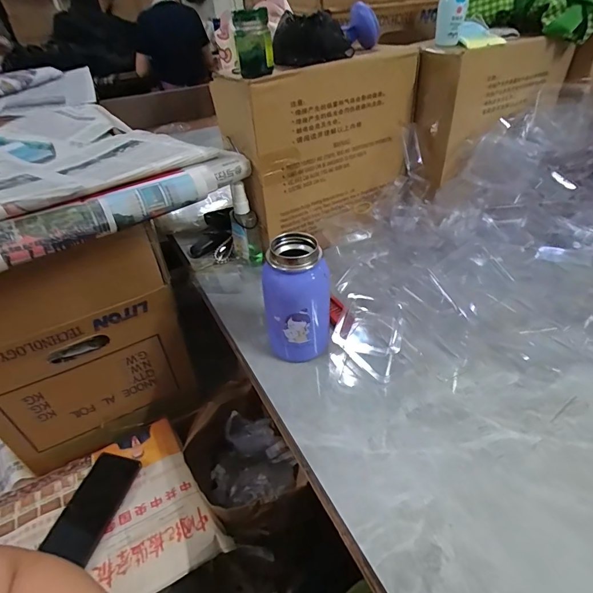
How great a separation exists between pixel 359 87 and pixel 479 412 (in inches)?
17.79

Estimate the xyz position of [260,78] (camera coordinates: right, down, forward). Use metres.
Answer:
(-0.044, -0.264, 0.472)

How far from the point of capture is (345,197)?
2.111ft

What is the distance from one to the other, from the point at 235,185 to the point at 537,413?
1.522 ft

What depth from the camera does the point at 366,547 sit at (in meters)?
0.31

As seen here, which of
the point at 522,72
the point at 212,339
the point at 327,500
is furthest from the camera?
the point at 212,339

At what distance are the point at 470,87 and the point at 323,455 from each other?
0.55 metres

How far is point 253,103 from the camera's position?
484 millimetres

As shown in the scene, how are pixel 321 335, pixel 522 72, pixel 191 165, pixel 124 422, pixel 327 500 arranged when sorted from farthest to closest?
pixel 124 422 → pixel 522 72 → pixel 191 165 → pixel 321 335 → pixel 327 500

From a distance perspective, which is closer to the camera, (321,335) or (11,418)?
(321,335)

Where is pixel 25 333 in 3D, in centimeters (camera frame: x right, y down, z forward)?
(-38.3, 5.2, 55.2)

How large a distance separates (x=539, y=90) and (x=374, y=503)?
0.70 meters

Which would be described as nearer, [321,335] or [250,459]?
[321,335]

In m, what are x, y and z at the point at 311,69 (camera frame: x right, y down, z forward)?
(0.020, -0.295, 0.506)

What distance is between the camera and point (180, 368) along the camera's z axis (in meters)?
0.75

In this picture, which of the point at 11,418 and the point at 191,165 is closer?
the point at 191,165

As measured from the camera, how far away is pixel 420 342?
481mm

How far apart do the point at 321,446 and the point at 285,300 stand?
0.15 m

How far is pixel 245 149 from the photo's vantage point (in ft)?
1.78

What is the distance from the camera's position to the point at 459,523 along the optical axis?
32.3 cm

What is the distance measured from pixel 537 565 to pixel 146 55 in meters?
2.75

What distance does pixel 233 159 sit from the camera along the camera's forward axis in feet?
1.79

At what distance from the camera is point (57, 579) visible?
30.2 centimetres
